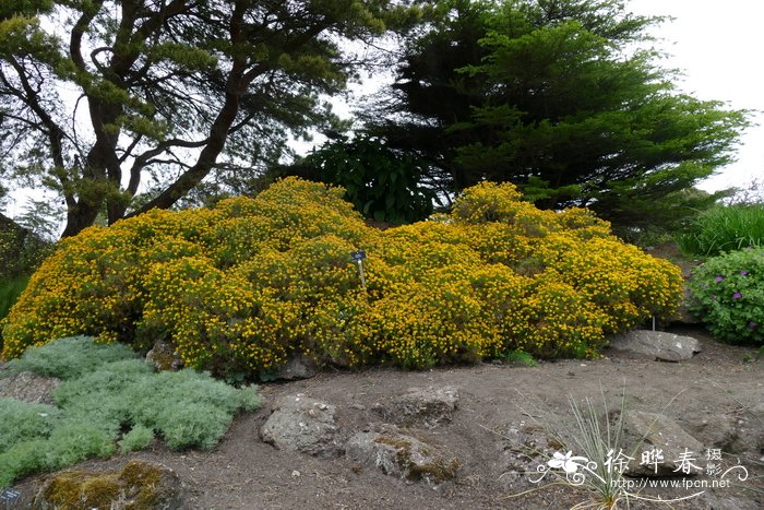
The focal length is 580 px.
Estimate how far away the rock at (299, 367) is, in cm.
470.3
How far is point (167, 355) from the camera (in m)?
4.734
